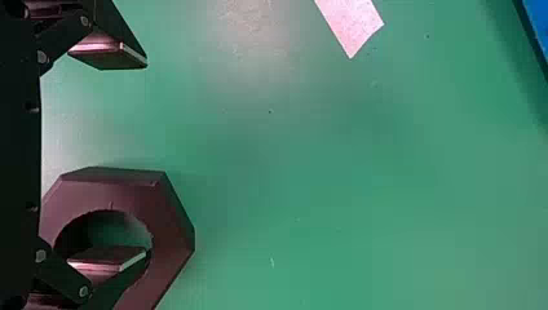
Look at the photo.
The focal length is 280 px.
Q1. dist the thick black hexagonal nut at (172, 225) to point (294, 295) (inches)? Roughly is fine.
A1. ~6 in

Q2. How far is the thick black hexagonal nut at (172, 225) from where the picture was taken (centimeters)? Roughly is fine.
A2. ~17 cm

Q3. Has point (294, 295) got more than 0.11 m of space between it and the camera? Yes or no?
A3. yes

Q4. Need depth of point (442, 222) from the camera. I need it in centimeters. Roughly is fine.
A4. ~29 cm

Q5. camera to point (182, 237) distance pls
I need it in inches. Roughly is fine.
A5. ~7 in

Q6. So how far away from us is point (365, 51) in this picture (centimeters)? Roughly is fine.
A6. ~25 cm

